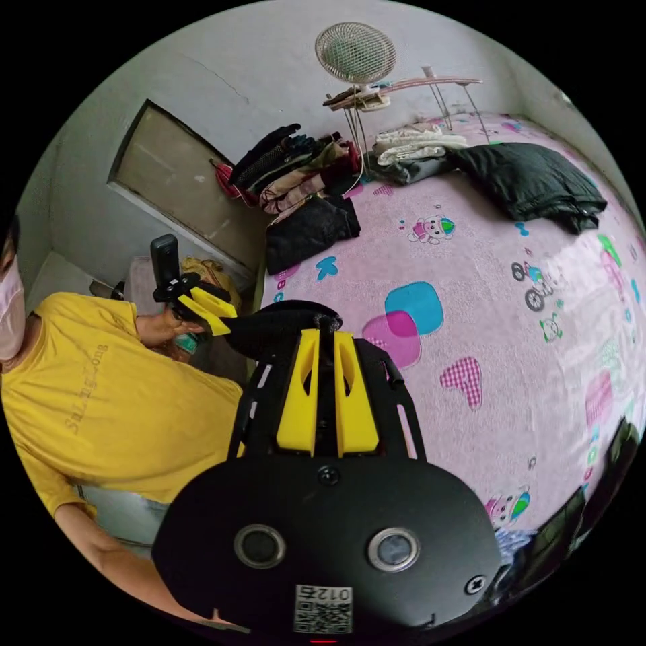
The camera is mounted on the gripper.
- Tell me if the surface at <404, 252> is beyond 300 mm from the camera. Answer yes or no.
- Yes.
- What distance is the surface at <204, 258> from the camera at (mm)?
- Approximately 1940 mm.
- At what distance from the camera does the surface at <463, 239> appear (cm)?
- The camera is 40.3 cm from the surface at <463, 239>.
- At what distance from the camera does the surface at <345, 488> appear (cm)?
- Roughly 4.2 cm.
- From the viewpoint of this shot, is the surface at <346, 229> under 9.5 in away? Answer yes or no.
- No.
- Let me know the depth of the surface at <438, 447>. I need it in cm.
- Looks like 28.2 cm.
